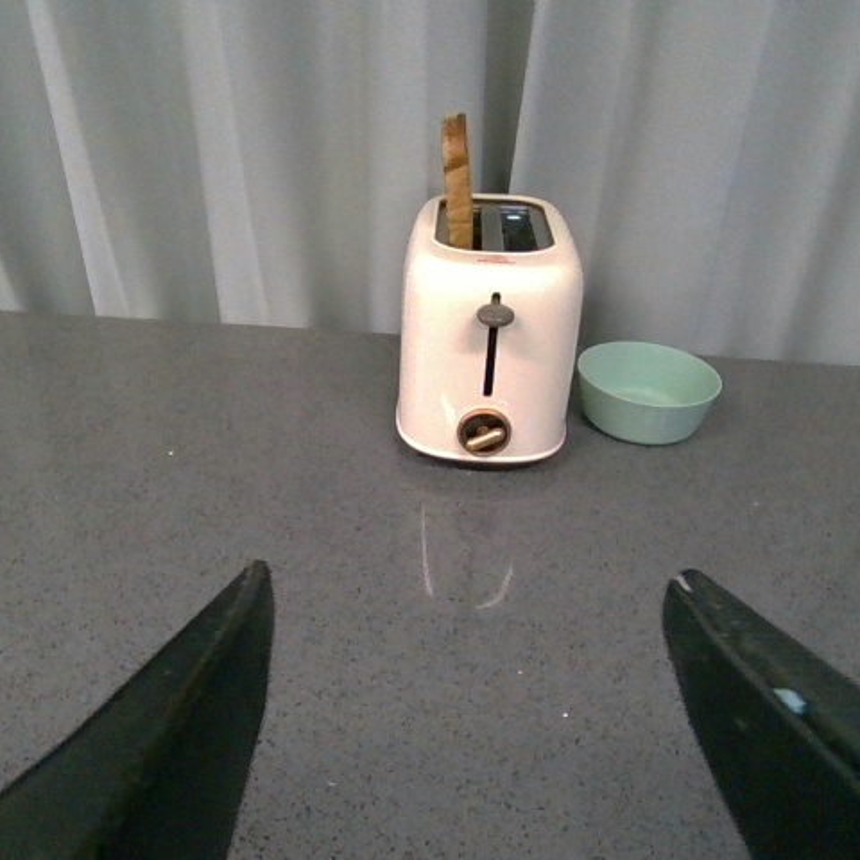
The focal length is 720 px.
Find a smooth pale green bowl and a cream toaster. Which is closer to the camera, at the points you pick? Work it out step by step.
Smooth pale green bowl: pixel (665, 411), depth: about 56.6 cm
Cream toaster: pixel (491, 312), depth: about 45.9 cm
Compare the depths: 45.9 < 56.6
Answer: cream toaster
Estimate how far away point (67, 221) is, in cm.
76.0
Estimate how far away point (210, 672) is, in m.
0.077
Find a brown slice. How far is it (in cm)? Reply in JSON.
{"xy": [455, 138], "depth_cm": 51.9}
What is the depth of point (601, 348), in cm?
65.9
